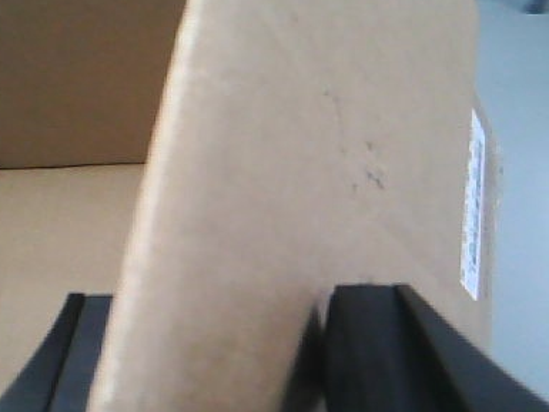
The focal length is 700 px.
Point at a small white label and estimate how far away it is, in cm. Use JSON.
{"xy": [472, 245], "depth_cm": 23.3}
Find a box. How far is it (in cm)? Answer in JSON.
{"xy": [19, 86], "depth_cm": 29.8}
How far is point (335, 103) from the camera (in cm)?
11.8
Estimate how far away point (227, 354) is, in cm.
8.7
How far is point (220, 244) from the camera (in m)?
0.089
